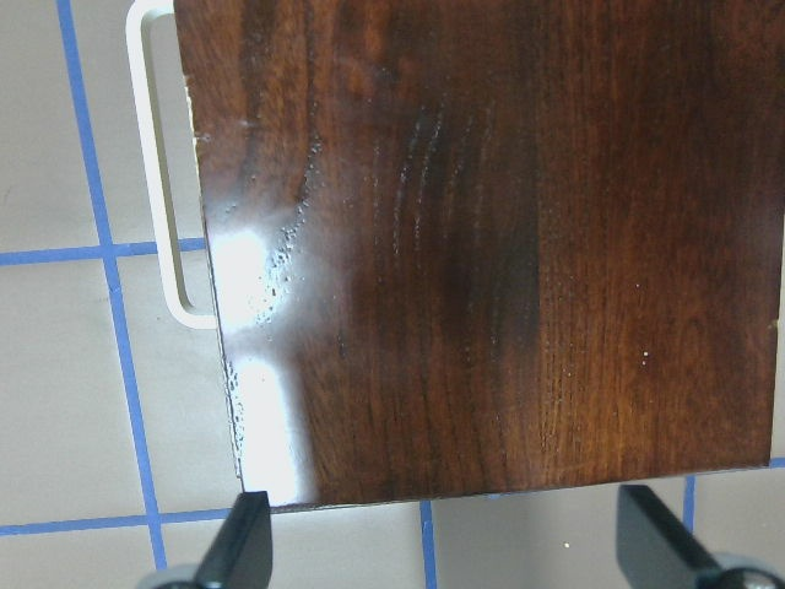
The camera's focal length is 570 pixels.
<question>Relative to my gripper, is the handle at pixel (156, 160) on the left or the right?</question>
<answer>Left for the handle at pixel (156, 160).</answer>
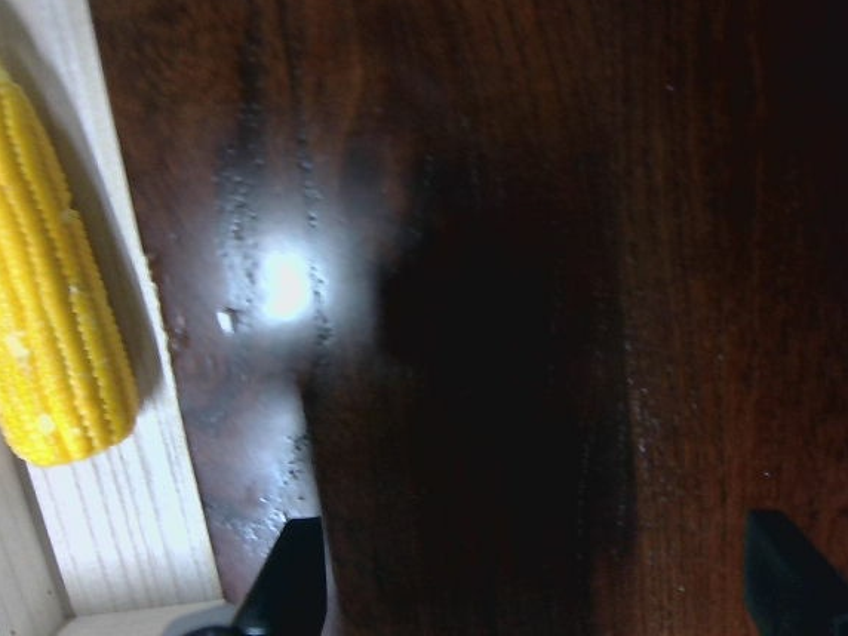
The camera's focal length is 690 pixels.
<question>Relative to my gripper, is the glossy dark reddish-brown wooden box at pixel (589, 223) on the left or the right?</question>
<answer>Right for the glossy dark reddish-brown wooden box at pixel (589, 223).</answer>
